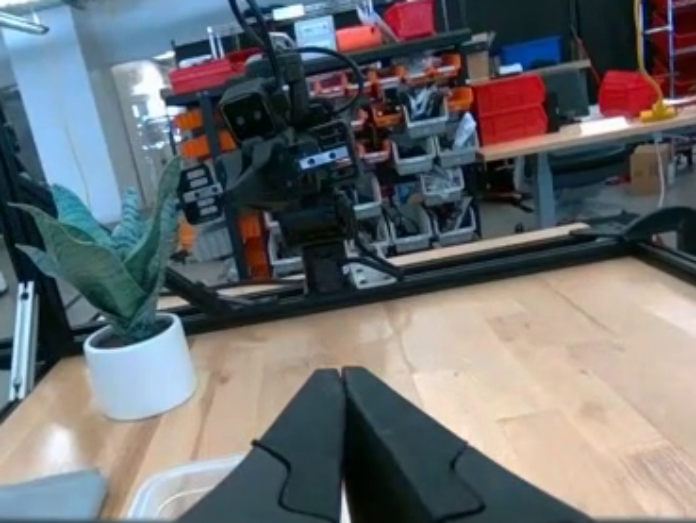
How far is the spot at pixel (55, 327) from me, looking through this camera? It's roughly 29.1 in from the lens.
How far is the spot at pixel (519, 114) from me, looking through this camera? It's roughly 94.9 in from the lens.
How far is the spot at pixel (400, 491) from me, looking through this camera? It's roughly 2.7 in from the lens.
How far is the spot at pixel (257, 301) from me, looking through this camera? It's roughly 30.4 in from the lens.
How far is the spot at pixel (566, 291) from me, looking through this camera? It's roughly 27.0 in from the lens.
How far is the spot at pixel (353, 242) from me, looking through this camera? It's roughly 31.9 in from the lens.
